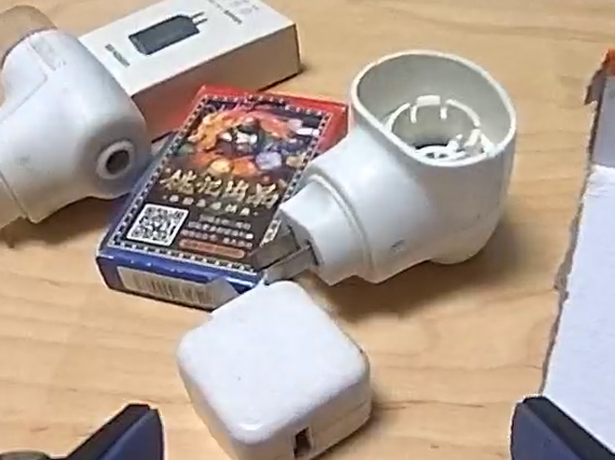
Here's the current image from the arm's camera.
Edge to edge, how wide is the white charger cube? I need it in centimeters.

4.3 centimeters

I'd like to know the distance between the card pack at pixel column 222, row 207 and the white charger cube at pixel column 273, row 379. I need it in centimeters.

7.4 centimeters

